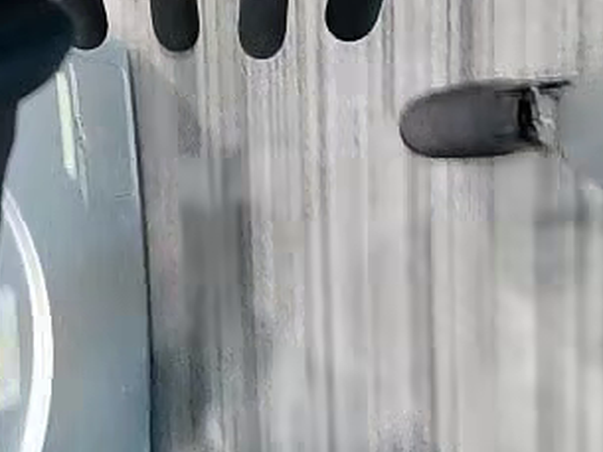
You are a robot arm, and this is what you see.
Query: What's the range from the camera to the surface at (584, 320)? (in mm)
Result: 568 millimeters
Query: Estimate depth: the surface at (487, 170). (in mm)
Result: 574 millimeters
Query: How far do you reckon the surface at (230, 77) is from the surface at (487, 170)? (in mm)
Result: 256 millimeters
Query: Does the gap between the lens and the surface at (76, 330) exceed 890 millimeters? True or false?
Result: false
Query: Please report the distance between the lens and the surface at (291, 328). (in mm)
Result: 628 millimeters
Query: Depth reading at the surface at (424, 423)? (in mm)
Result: 606 millimeters
